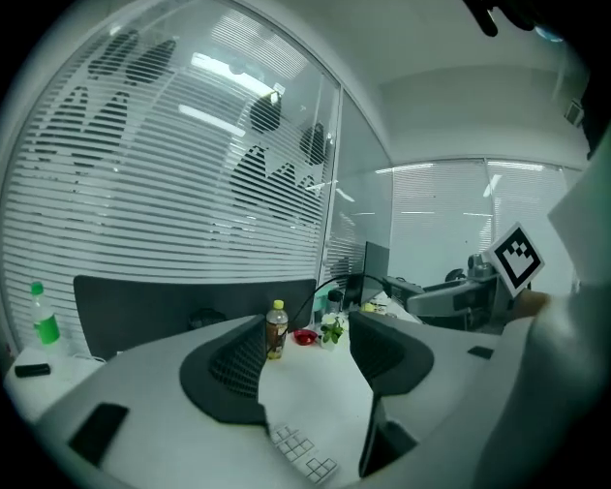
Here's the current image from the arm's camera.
| the point at [303, 130] / the point at [392, 219] distance (feet) | 4.9 |
| camera range gap the point at [418, 245] over the point at [345, 174] (feet) | 1.8 |
| the point at [378, 173] depth (feet) | 4.1 |
| depth reading for the point at [392, 219] (feet) | 5.4 |
